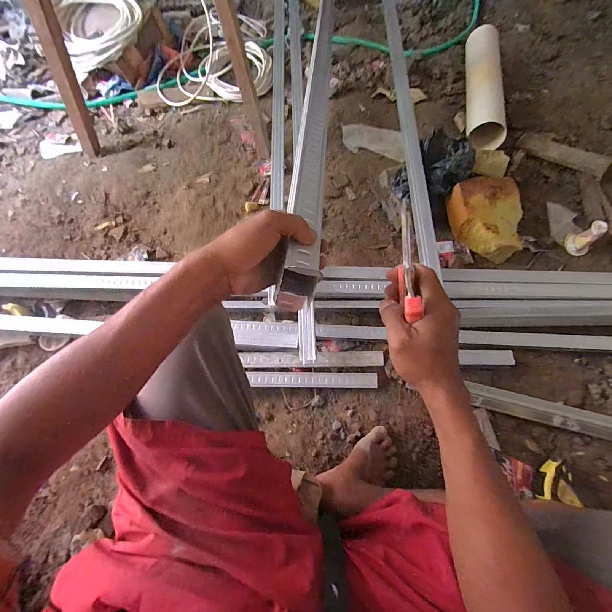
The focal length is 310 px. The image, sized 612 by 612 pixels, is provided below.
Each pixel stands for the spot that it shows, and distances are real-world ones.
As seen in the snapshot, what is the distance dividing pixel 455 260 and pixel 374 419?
0.491m

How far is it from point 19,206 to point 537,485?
5.144 feet

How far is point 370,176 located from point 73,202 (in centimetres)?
97.6

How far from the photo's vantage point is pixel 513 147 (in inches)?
39.37

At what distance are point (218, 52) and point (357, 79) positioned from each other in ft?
1.920

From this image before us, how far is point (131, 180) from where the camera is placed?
101.8 cm

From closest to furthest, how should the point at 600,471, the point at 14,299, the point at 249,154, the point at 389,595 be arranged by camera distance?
the point at 389,595
the point at 600,471
the point at 14,299
the point at 249,154

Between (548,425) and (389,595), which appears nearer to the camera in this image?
(389,595)

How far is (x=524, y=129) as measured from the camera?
1.064 m

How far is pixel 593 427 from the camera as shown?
25.54 inches

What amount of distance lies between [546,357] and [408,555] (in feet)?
2.156

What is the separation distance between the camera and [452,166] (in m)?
0.837

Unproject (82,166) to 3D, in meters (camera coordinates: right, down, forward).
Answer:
(-0.775, -0.482, 1.056)

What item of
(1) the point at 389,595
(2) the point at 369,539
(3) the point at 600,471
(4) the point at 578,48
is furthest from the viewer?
(4) the point at 578,48

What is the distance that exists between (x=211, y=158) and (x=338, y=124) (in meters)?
0.495

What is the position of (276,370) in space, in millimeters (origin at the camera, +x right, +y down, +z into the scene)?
(-72, 157, 745)

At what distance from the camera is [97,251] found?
915mm

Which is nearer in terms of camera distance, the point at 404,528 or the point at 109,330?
the point at 109,330

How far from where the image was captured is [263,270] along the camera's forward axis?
11.71 inches

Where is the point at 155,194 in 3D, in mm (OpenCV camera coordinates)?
(-487, -361, 990)

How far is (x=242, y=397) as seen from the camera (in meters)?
0.418

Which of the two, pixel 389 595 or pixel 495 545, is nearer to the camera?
pixel 495 545

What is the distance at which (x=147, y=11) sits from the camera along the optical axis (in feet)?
3.832
